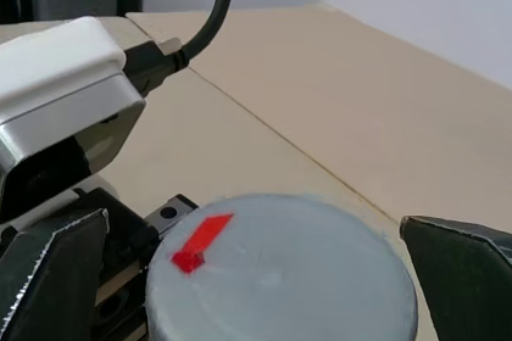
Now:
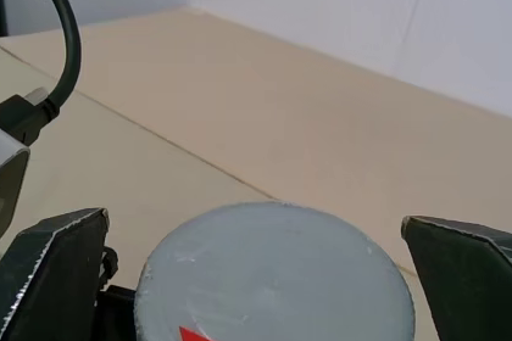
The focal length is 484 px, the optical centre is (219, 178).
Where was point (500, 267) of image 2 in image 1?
on the gripper
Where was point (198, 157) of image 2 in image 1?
[301, 150]
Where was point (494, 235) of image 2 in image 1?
on the gripper
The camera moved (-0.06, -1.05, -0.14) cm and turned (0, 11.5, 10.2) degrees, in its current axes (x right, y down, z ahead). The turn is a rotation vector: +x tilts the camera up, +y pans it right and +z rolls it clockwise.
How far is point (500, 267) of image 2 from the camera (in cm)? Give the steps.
Match in image 1: it moves with the camera, so can't triangulate
Estimated depth ≈ 7.1 cm
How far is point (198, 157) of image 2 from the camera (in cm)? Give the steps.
Match in image 1: (301, 150)
Lens distortion: small
Without the rotation = (301, 150) rotated by (0, -11.5, -10.2) degrees = (197, 145)
Disparity in y = 145 − 157 = -12 px
Pixels from centre = 145 − 178 = -33 px
Depth = (focal length × move down − pixels from centre × move ahead) ÷ disparity = (484 × (-1.05) − (-33) × (-0.14)) ÷ (-12) = (-508.2 − 4.62) ÷ (-12) = -512.82 ÷ (-12) = 42.7 cm
